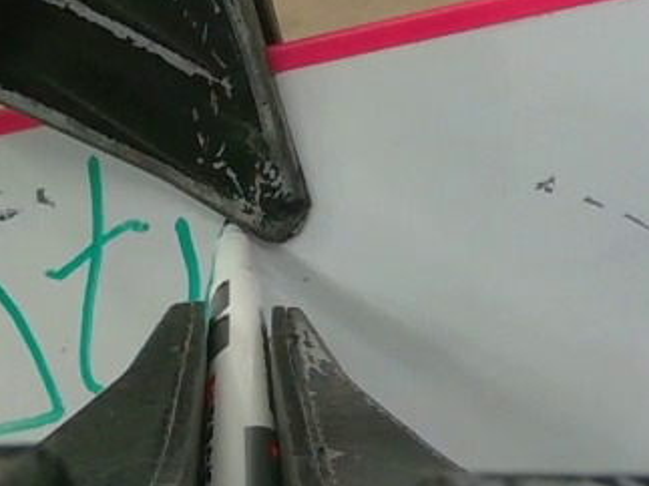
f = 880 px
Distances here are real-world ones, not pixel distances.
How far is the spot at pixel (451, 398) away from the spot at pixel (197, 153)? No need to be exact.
Approx. 8 centimeters.

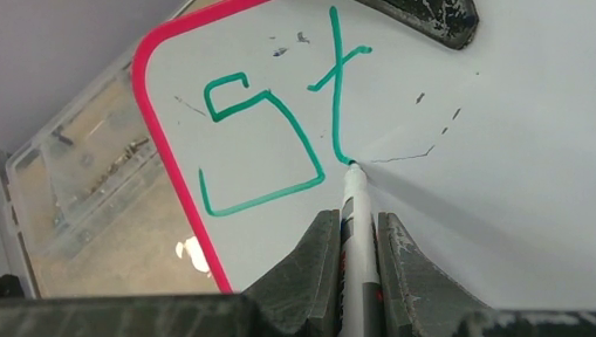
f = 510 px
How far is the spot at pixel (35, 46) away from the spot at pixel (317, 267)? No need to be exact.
Approx. 61 centimeters.

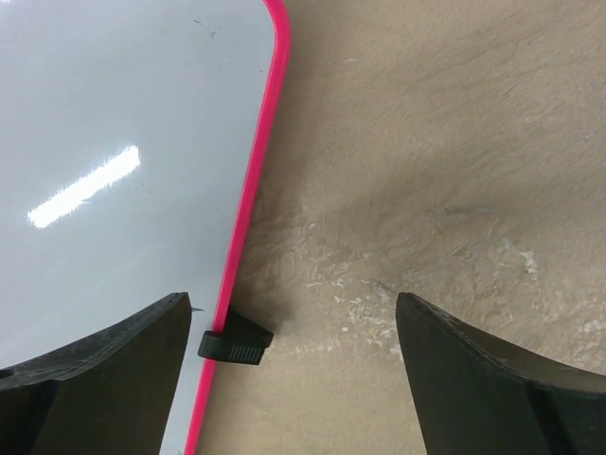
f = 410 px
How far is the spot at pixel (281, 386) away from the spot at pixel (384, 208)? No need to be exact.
Approx. 12 centimeters.

